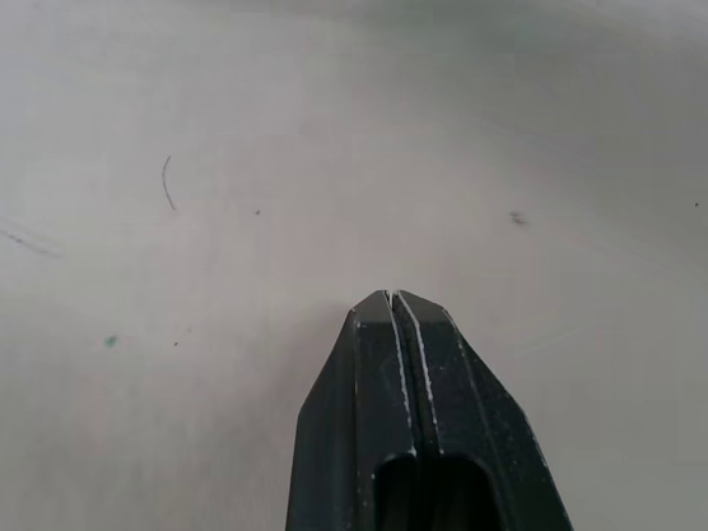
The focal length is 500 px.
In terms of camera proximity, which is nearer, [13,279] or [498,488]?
[498,488]

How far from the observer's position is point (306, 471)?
0.06 metres

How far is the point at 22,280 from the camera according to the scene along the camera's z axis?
3.96 inches

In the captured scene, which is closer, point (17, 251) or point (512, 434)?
point (512, 434)

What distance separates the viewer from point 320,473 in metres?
0.06

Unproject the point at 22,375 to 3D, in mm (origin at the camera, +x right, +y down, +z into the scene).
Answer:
(-60, 20, 89)

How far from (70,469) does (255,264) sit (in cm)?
5.3

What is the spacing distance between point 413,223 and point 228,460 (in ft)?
0.23

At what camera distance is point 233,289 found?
0.357 ft

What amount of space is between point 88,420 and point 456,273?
0.08m

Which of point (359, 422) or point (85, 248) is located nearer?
point (359, 422)

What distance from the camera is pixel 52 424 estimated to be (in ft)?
0.28

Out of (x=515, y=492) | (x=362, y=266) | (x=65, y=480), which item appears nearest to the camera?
(x=515, y=492)

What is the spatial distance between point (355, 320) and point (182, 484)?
42 mm

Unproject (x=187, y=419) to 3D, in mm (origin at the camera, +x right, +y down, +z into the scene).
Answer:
(-31, 28, 92)

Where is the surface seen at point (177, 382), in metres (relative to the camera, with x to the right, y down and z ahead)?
(-0.034, 0.022, 0.095)

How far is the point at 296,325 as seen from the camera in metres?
0.11

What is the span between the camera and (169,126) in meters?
0.13

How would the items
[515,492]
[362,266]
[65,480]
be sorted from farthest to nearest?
[362,266] > [65,480] > [515,492]

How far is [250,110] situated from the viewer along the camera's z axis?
138 mm

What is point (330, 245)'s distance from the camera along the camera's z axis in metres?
0.12

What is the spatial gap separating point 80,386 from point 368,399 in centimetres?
5.9

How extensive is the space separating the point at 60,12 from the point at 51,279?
0.09m
